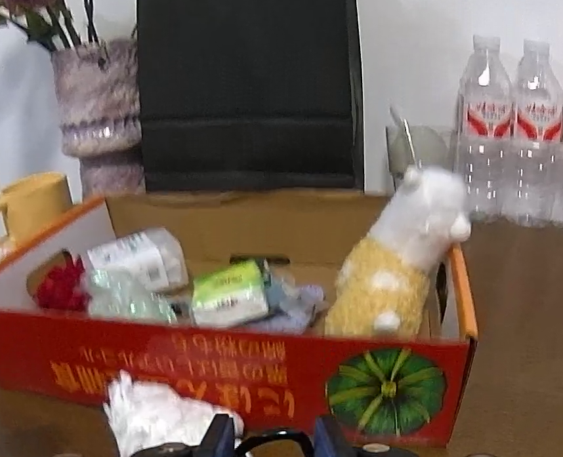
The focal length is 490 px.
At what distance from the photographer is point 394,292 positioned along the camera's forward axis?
284 mm

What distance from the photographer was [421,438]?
0.766ft

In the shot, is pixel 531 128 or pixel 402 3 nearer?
pixel 531 128

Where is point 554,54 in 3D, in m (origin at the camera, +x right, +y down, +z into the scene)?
(0.335, -0.231, 0.516)

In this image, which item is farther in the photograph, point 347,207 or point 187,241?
point 187,241

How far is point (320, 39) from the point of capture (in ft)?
1.598

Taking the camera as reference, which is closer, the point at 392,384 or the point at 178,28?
the point at 392,384

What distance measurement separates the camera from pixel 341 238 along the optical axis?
1.470ft

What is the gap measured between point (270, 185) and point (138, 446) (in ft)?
1.248

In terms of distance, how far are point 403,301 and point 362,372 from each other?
0.232 ft

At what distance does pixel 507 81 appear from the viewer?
513mm

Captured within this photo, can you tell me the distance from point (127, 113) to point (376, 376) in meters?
0.504

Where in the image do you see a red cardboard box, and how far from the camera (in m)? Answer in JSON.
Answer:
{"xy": [168, 370], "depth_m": 0.251}

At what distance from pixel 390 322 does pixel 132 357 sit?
14.4 cm

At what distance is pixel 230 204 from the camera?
18.17 inches

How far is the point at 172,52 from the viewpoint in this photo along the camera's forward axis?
1.778ft

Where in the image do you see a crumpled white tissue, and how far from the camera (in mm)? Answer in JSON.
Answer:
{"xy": [155, 417], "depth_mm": 229}

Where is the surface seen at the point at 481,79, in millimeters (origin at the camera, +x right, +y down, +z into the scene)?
(230, -181, 520)

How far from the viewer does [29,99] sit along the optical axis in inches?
29.92

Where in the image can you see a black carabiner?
[283,433]
